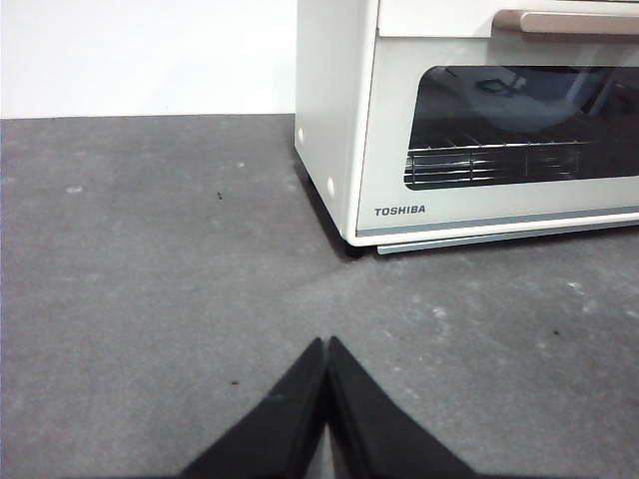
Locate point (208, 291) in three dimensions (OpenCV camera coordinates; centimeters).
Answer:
(-8.9, 3.9, 34.0)

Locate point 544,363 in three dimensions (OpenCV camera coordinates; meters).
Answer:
(0.142, 0.081, 0.298)

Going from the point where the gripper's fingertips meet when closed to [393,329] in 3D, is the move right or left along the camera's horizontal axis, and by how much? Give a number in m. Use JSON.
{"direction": "right", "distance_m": 0.045}

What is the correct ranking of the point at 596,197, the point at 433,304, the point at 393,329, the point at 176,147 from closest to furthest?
the point at 393,329 → the point at 433,304 → the point at 596,197 → the point at 176,147

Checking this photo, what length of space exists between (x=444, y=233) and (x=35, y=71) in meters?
0.596

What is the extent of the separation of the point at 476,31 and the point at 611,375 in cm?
23.5

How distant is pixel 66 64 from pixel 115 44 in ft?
0.237

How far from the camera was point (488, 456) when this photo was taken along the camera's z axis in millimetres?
239

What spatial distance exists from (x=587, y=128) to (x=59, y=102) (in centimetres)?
66.0

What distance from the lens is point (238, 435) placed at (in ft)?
0.253

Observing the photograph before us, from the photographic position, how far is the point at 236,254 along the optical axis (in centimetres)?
38.4

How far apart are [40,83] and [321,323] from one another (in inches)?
22.52

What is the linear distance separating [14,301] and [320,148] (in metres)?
0.259

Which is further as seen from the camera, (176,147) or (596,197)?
(176,147)

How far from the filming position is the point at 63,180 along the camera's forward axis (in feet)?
1.592

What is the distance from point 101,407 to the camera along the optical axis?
250 millimetres

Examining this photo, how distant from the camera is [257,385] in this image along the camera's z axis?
0.268m

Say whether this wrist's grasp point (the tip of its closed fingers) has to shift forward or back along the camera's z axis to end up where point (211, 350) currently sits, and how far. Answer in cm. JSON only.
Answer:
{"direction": "forward", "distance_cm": 16.6}

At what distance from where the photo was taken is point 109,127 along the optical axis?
632 millimetres

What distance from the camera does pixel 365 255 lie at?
15.44 inches

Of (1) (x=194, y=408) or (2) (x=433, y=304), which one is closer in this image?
(1) (x=194, y=408)

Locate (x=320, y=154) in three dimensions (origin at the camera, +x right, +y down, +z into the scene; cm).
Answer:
(-0.5, -7.6, 39.9)

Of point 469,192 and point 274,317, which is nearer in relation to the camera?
point 274,317

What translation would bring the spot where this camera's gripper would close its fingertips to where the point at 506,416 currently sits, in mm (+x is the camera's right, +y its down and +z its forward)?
(101, 71, 137)

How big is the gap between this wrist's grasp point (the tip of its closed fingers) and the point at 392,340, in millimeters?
193

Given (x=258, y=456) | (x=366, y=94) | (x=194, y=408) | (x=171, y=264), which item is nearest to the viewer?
(x=258, y=456)

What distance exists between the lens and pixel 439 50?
28.7cm
